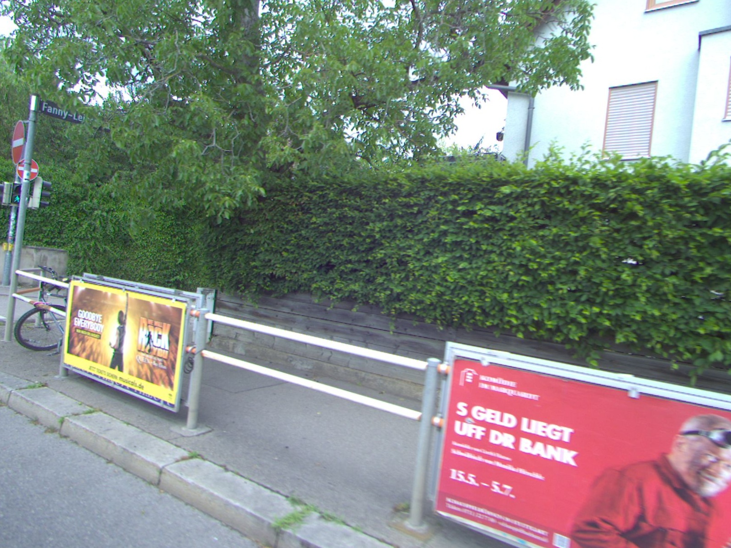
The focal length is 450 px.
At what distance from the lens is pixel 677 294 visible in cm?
386

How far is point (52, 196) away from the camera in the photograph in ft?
46.4

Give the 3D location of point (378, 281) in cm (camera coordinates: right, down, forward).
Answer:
(16, 9, 554)

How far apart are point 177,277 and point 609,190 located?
15755 millimetres

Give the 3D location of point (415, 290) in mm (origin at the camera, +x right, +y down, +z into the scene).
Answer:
(587, 182, 5231)

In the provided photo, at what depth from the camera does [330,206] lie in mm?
5868

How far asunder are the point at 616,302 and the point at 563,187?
117 cm

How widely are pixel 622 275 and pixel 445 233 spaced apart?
1.82m

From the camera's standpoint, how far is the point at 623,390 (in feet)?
14.2

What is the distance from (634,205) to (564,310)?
1.12 meters

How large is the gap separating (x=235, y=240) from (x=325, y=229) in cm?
159

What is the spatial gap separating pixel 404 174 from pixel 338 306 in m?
1.92

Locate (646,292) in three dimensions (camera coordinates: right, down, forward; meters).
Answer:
(2.51, 0.16, 3.92)

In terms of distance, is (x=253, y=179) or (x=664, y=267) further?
(x=253, y=179)

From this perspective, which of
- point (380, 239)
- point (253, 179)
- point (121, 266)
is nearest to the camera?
point (253, 179)

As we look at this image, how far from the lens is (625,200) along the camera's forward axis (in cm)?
415

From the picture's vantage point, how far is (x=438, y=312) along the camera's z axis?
5084 millimetres

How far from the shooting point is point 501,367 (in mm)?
4970

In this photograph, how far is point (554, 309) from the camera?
4.41 meters

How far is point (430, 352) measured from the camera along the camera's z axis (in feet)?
17.7

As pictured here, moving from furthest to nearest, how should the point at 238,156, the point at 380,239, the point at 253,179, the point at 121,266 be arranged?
the point at 121,266 > the point at 238,156 > the point at 380,239 > the point at 253,179

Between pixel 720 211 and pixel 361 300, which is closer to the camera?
pixel 720 211

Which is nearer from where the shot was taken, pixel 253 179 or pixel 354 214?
pixel 253 179
